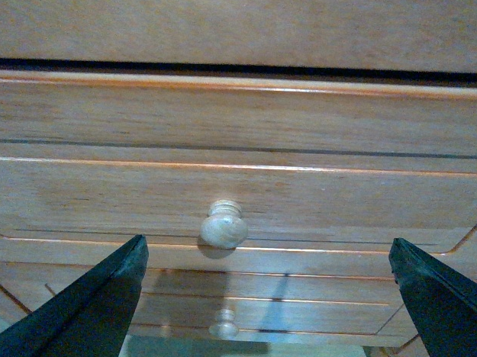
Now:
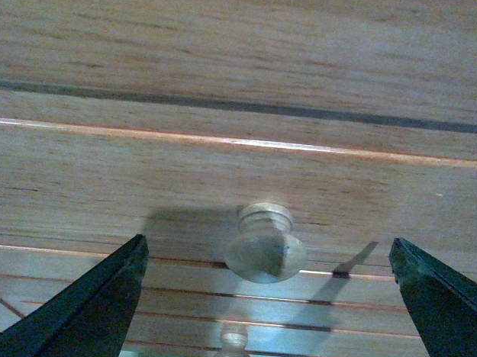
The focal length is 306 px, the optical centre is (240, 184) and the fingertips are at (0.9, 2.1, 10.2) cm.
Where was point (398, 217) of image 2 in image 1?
[305, 205]
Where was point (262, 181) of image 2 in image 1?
[218, 186]
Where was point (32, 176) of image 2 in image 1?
[86, 191]
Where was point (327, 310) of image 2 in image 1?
[287, 282]
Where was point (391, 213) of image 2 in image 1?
[300, 203]
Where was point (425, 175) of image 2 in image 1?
[310, 177]
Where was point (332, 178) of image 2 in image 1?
[257, 183]
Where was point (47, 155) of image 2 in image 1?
[96, 178]
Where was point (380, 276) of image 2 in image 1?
[313, 249]
